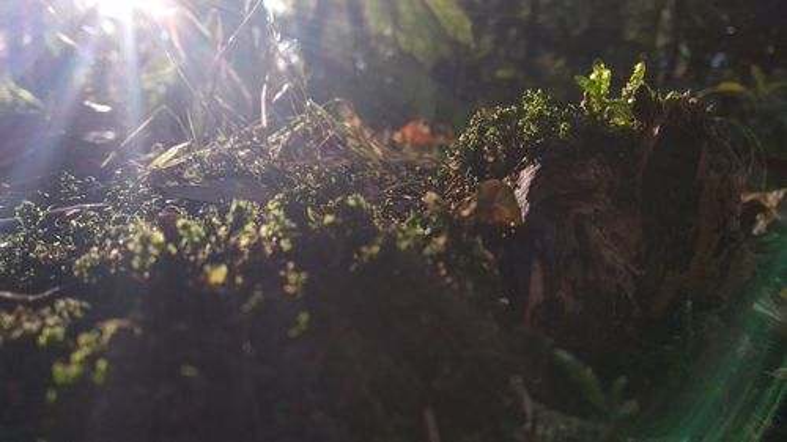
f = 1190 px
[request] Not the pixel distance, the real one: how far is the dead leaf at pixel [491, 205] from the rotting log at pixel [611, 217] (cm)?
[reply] That's roughly 9.0 centimeters.
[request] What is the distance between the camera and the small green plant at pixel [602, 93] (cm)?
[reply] The depth is 73.9 centimeters.
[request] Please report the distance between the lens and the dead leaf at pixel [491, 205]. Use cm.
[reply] 64.0 centimeters.
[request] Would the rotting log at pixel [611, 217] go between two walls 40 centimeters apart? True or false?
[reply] True.
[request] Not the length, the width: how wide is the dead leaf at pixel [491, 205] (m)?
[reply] About 0.031 meters across.
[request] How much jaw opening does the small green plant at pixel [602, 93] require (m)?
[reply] Around 0.037 meters across.
